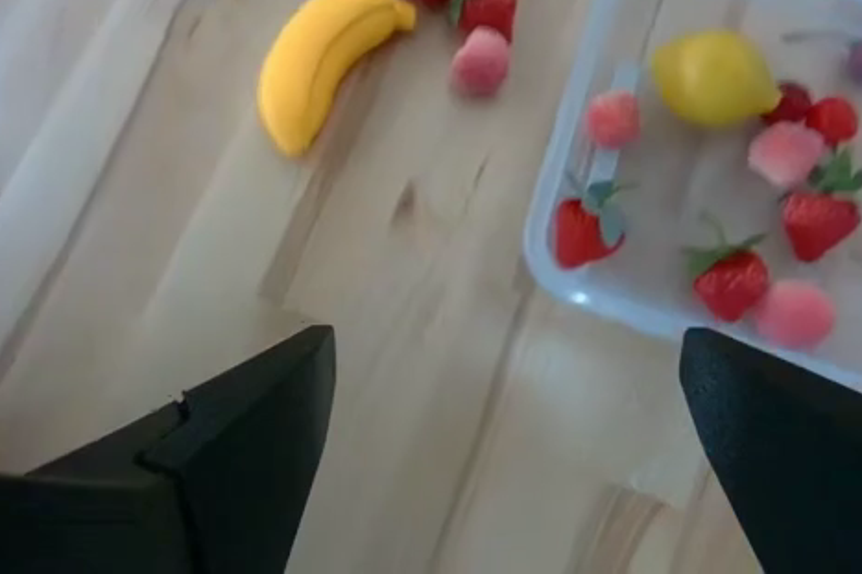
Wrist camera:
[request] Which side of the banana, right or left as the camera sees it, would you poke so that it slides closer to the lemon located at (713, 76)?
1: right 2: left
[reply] 2: left
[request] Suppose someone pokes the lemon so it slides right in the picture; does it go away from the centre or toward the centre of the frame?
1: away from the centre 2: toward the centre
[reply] 1: away from the centre
